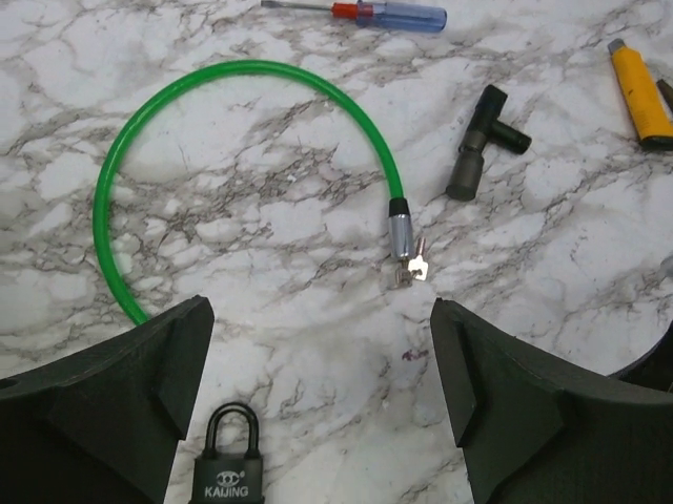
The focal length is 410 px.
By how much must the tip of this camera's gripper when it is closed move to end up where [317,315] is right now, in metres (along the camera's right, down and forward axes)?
(-0.014, 0.033, 0.220)

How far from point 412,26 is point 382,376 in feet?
1.184

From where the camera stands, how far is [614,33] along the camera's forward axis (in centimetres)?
46.9

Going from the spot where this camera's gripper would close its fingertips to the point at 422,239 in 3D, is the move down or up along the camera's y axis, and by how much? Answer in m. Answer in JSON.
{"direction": "up", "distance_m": 0.035}

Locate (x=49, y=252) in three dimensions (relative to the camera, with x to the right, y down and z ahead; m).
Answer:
(-0.255, -0.004, 0.358)

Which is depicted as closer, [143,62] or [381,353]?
[381,353]

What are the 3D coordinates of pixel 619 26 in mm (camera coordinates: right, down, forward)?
(324, -267, 472)

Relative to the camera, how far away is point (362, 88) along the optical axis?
1.382ft

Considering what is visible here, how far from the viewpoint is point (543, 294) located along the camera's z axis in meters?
0.395

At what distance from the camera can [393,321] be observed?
0.375 m

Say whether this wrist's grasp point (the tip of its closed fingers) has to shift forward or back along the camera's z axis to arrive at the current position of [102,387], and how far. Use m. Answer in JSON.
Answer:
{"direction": "back", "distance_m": 0.068}

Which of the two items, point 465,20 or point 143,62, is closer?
point 143,62

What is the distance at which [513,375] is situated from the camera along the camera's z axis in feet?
0.275

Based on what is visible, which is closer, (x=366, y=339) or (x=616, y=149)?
(x=366, y=339)

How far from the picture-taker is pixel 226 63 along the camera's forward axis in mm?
399

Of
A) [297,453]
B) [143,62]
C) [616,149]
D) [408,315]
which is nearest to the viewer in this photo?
[297,453]

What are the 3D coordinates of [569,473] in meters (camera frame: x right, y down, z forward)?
(0.037, 0.035, 0.066)

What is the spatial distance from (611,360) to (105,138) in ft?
1.715

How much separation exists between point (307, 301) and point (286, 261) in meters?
0.041

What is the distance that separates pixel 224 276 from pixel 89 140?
18.3 cm

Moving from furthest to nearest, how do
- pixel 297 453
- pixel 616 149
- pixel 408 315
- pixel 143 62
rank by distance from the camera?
pixel 616 149 > pixel 143 62 > pixel 408 315 > pixel 297 453

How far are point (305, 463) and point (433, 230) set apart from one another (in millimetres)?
238

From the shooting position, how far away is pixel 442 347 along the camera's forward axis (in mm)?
141

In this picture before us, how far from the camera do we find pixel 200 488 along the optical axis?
30.9cm

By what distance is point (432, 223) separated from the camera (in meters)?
0.398

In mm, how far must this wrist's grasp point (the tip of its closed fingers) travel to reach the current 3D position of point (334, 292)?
227
